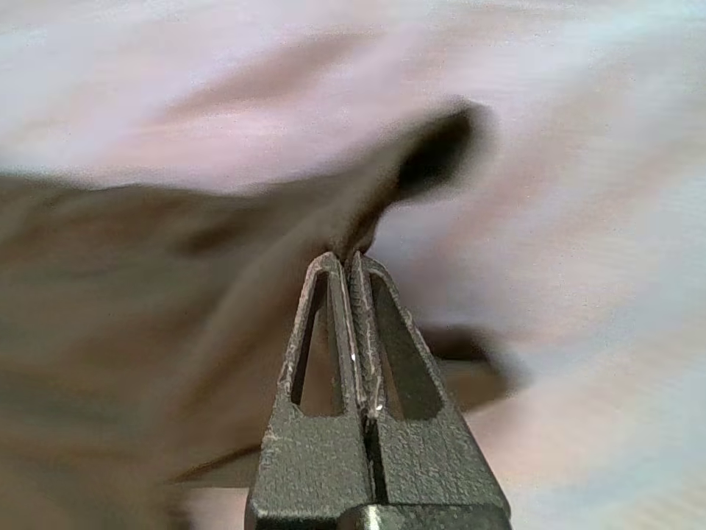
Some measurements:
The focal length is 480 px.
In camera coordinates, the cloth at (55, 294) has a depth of 0.24 meters.
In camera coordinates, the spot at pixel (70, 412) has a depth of 0.25 meters.
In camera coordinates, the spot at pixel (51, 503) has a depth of 0.26 meters.
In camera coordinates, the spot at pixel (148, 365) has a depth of 0.23 meters.
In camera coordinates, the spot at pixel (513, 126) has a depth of 0.17 meters.
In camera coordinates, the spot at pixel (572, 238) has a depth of 0.16 meters.
